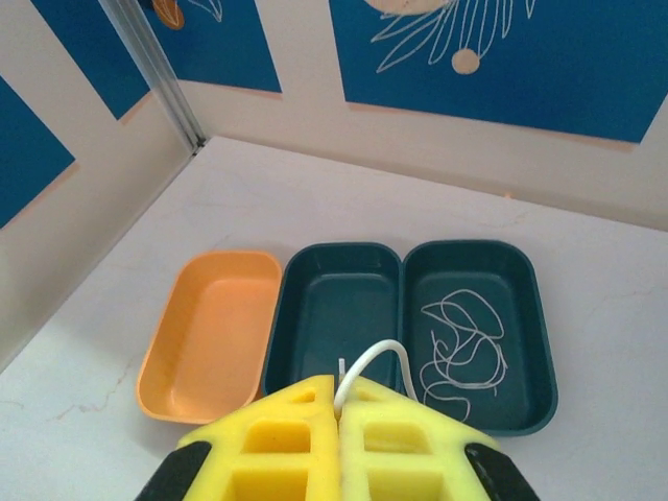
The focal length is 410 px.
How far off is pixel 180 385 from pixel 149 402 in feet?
0.187

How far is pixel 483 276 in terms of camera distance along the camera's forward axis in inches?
22.72

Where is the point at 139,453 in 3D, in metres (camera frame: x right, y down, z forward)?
(-0.247, 0.261, 0.522)

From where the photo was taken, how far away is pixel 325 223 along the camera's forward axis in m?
0.694

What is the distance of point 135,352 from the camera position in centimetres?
61.2

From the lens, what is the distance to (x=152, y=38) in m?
0.746

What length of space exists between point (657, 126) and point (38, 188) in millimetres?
892

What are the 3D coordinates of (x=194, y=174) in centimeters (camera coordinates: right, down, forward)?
(-27.8, -15.4, 83.0)

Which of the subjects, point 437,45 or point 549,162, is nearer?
point 437,45

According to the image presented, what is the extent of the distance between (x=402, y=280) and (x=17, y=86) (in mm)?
630

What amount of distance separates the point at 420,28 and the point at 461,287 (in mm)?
348

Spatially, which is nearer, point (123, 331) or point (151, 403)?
point (151, 403)

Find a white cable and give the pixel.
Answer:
(381,346)

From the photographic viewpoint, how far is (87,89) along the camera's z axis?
2.284 feet

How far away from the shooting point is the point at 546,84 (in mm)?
507

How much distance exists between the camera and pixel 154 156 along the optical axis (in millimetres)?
860

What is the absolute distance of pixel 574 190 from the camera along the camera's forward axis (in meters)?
0.610
